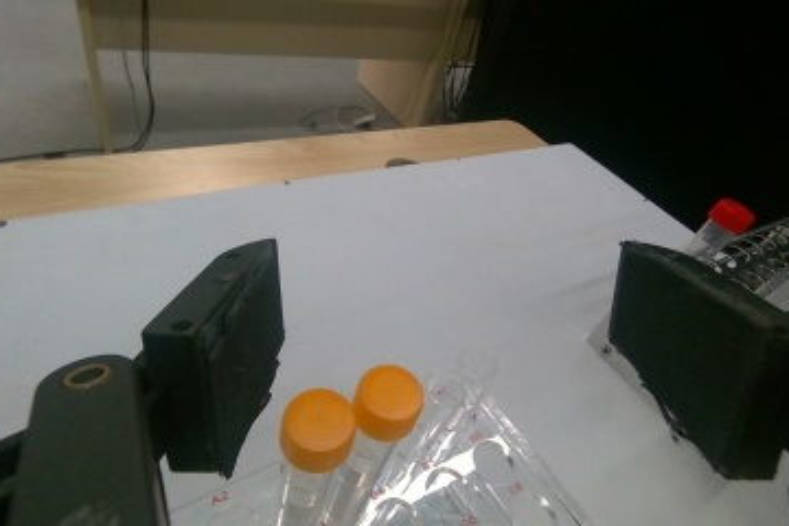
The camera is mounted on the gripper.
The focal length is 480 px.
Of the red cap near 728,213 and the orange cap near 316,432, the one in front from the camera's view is the orange cap.
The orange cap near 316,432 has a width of 2.0 centimetres.
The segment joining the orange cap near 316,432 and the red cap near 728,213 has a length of 26.7 centimetres.
